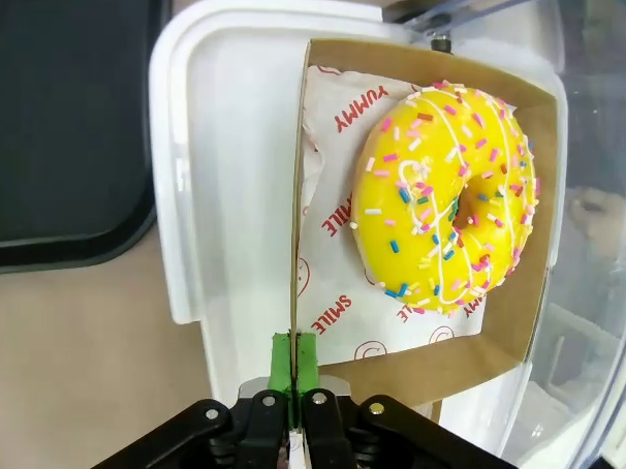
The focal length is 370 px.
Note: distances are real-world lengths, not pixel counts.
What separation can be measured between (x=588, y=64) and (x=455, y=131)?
314 millimetres

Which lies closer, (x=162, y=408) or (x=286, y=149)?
(x=286, y=149)

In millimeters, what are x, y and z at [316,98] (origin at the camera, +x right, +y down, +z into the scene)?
(1, -50, 132)

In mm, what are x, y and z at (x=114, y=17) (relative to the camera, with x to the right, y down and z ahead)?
(-116, -127, 170)

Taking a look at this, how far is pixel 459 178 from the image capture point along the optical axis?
0.119m

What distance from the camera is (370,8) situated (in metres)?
0.187

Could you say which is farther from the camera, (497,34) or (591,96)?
(591,96)

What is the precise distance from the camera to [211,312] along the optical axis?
0.716 ft

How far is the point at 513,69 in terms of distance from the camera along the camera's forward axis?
23.5 cm

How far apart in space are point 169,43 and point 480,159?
156 mm

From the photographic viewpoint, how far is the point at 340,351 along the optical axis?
0.166m

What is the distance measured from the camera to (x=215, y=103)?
0.639 ft

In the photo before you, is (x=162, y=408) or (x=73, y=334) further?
(x=162, y=408)

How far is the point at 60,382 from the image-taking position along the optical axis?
0.208m

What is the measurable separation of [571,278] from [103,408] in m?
0.452

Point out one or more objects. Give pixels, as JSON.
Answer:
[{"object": "donut", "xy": [447, 226]}]

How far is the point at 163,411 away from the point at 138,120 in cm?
19.9

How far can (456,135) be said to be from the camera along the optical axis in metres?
0.117
